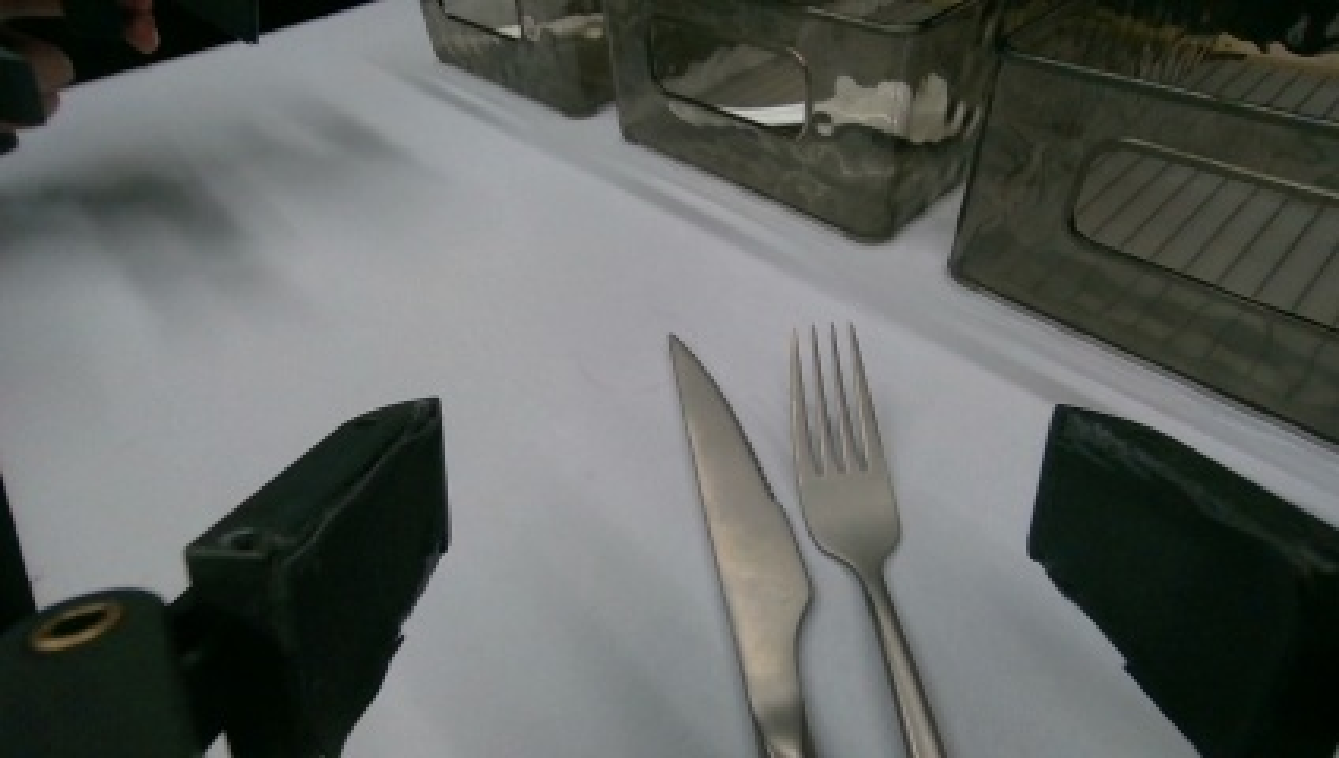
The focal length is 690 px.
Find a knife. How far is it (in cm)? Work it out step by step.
Location: (759, 566)
Endpoints: (716, 552), (792, 534)
Apparent size = √((792 - 716)² + (552 - 534)²) = 78 px
Real size ≈ 2.0 cm
Distance = focal length · real size / apparent size = 690 · 2.0 / 78 = 17.7 cm
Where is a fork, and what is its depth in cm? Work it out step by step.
Location: (847, 503)
Endpoints: (827, 552), (898, 538)
Apparent size = √((898 - 827)² + (552 - 538)²) = 72 px
Real size ≈ 1.8 cm
Distance = focal length · real size / apparent size = 690 · 1.8 / 72 = 17.2 cm
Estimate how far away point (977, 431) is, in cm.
18.8
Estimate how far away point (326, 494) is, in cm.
6.5
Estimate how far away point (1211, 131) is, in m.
0.158
